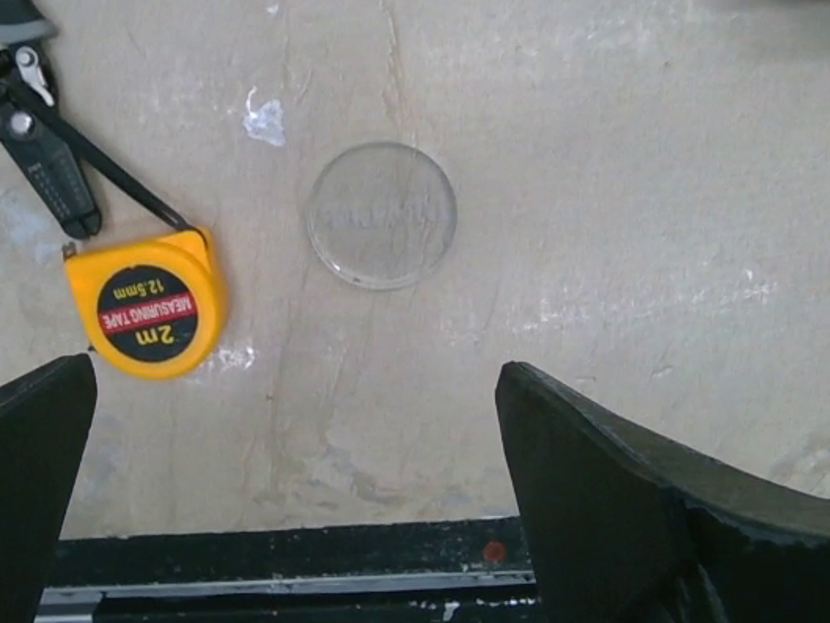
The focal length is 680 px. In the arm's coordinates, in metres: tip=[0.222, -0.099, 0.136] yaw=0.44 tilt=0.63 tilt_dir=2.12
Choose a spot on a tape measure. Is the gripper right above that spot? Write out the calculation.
Tape measure: at (150, 288)
Going straight down, the gripper lands at: (331, 253)
Offset right in the picture ≈ -0.069 m
Offset up in the picture ≈ -0.011 m
Picture right, in the arm's axes = (cos(yaw), sin(yaw)) = (cos(0.44), sin(0.44)) = (0.905, 0.426)
Picture up, in the arm's axes = (-sin(yaw), cos(yaw)) = (-0.426, 0.905)
Move = offset right * picture right + offset up * picture up = -0.069 * (0.905, 0.426) + (-0.011) * (-0.426, 0.905) = (-0.058, -0.039) m
Target = tip + move = (0.222, -0.099) + (-0.058, -0.039) = (0.164, -0.138) m
Length of the move = sqrt((-0.058)^2 + (-0.039)^2) = 0.070 m
Lined up (within 0.02 m)? 0.070 >= 0.02, so no
